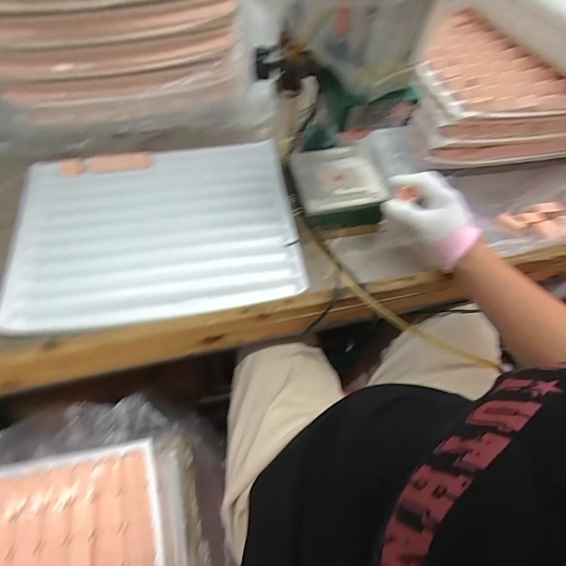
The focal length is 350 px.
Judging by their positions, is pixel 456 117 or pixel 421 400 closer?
pixel 421 400

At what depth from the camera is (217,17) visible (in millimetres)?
541

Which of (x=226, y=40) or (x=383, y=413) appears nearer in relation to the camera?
(x=383, y=413)

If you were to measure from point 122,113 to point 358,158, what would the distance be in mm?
407

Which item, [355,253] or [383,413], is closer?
[383,413]

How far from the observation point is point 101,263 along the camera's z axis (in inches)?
18.90

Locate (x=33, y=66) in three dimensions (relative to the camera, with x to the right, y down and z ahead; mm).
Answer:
(-378, -324, 530)

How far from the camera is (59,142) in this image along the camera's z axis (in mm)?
611

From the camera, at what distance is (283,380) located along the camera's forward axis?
0.47 metres

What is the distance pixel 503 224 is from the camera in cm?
54.9

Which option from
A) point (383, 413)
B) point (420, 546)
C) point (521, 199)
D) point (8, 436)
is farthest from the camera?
point (521, 199)

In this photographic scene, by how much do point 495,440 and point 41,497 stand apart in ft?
1.51

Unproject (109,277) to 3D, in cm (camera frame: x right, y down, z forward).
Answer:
(-24.1, -0.6, 46.8)

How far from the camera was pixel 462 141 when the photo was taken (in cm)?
57.0

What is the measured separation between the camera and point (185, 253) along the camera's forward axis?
0.50 m

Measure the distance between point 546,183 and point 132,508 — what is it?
780mm

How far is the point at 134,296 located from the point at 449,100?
21.18 inches

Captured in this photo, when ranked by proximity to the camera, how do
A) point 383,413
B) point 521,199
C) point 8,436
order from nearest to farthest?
point 383,413 < point 8,436 < point 521,199

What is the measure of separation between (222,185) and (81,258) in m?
0.24

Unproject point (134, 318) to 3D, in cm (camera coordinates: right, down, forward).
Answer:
(-19.3, 4.7, 43.7)

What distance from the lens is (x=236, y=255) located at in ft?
1.65

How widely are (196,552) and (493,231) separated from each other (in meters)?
0.65

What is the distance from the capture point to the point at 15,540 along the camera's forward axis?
1.119 feet
